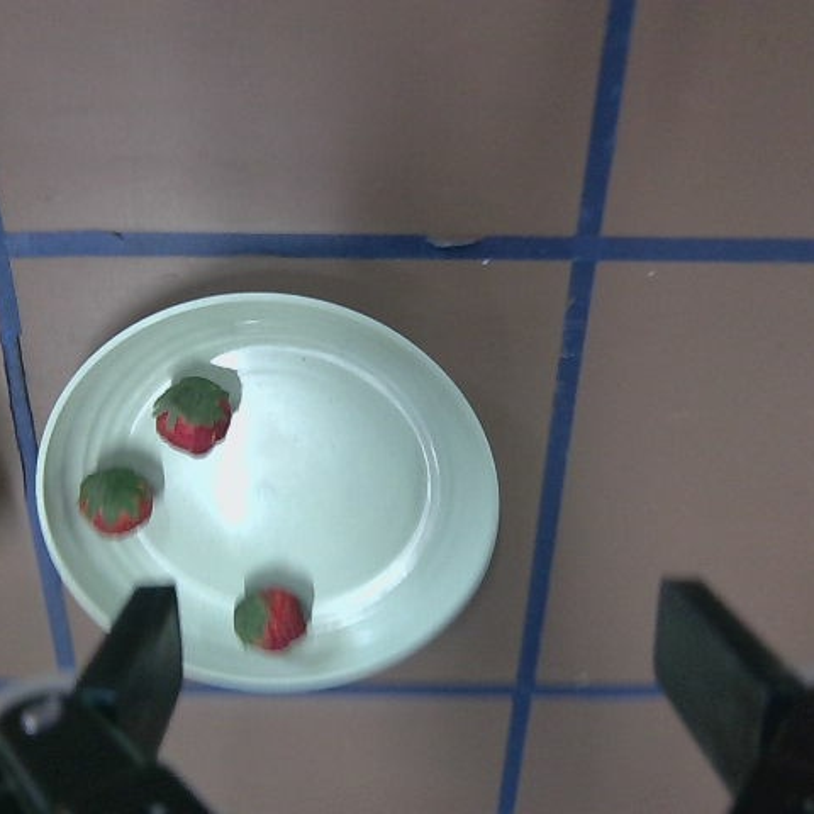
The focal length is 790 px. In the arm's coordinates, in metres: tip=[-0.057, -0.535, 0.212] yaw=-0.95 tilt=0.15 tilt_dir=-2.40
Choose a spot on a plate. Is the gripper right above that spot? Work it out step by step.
Plate: pixel (348, 484)
Spot straight below the gripper: (389, 354)
Error right in the image ≈ -0.018 m
Error up in the image ≈ -0.066 m
Image right, in the arm's axes = (cos(yaw), sin(yaw)) = (cos(-0.95), sin(-0.95)) = (0.582, -0.813)
Image up, in the arm's axes = (-sin(yaw), cos(yaw)) = (0.813, 0.582)
Move = error right * image right + error up * image up = -0.018 * (0.582, -0.813) + (-0.066) * (0.813, 0.582) = (-0.064, -0.024) m
Goal = tip + move = (-0.057, -0.535) + (-0.064, -0.024) = (-0.121, -0.559) m
Distance to move = sqrt((-0.064)^2 + (-0.024)^2) = 0.068 m
Lined up (within 0.02 m)? 0.068 >= 0.02, so no
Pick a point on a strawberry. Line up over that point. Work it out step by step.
Strawberry: pixel (194, 411)
Spot straight below the gripper: (389, 354)
Error right in the image ≈ -0.078 m
Error up in the image ≈ -0.019 m
Image right, in the arm's axes = (cos(yaw), sin(yaw)) = (cos(-0.95), sin(-0.95)) = (0.582, -0.813)
Image up, in the arm's axes = (-sin(yaw), cos(yaw)) = (0.813, 0.582)
Move = error right * image right + error up * image up = -0.078 * (0.582, -0.813) + (-0.019) * (0.813, 0.582) = (-0.061, 0.052) m
Goal = tip + move = (-0.057, -0.535) + (-0.061, 0.052) = (-0.118, -0.483) m
Distance to move = sqrt((-0.061)^2 + 0.052^2) = 0.080 m
Lined up already (within 0.02 m)? 0.080 >= 0.02, so no
